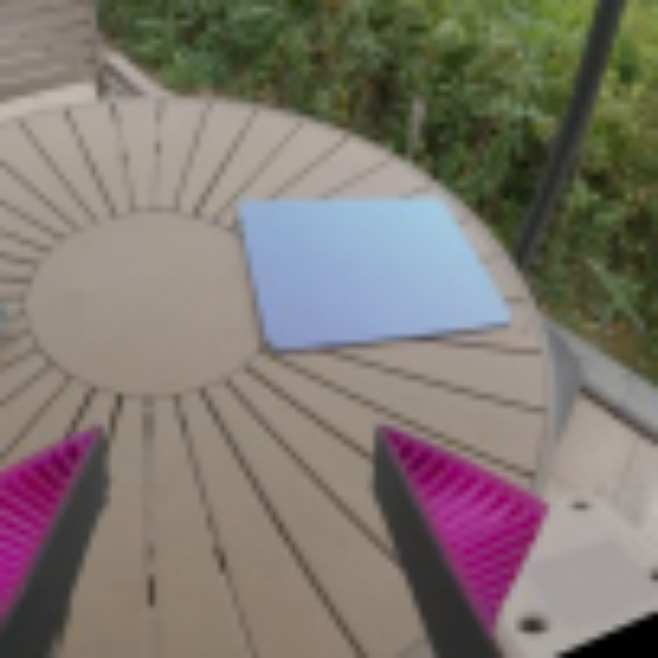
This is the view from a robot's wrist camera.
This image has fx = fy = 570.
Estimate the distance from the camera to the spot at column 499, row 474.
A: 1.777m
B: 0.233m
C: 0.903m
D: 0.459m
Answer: D
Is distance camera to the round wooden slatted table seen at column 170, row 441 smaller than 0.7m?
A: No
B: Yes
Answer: B
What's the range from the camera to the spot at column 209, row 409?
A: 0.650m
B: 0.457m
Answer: B
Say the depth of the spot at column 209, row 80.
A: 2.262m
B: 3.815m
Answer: A
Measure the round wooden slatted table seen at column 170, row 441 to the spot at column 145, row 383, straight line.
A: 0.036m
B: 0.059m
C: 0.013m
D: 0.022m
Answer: B
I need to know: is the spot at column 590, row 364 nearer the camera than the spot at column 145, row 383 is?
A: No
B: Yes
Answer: A
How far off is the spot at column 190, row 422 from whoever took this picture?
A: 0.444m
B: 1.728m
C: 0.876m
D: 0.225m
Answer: A
